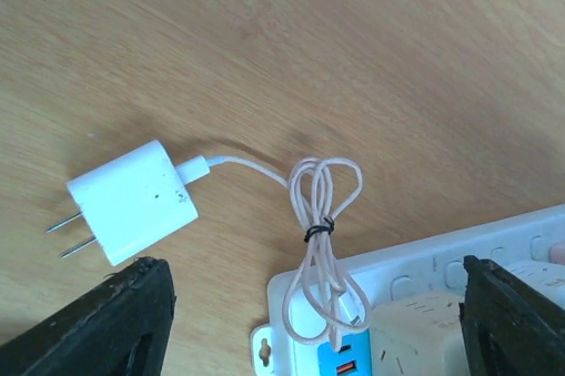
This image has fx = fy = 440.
[request] If this photo were printed on thin paper and viewed from the front, which side would the white plug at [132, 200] be on, right or left?
[reply] left
[request] If the photo were rotated 90 degrees clockwise, which would be further left: the white power strip or the white plug?
[reply] the white power strip
[request] If I exchange the positions of the white plug and the white power strip, which way does the white power strip travel in this photo, left or right?
[reply] left
[request] One statement says the white power strip is right of the image centre; another says it is left. Which should be rejected, the second or the first?
[reply] the second
